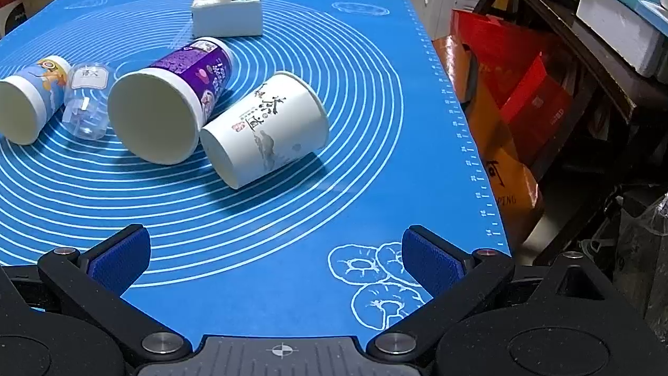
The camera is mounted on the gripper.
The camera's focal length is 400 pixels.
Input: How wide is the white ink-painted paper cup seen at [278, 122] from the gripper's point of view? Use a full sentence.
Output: For the white ink-painted paper cup seen at [278, 122], the width is 5.6 centimeters.
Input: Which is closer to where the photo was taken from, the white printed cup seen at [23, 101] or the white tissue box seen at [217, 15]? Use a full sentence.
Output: Between the white printed cup seen at [23, 101] and the white tissue box seen at [217, 15], the lens is nearest to the white printed cup.
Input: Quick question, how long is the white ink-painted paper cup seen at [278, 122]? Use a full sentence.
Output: The true length of the white ink-painted paper cup seen at [278, 122], not its pixel size, is 9.0 centimeters.
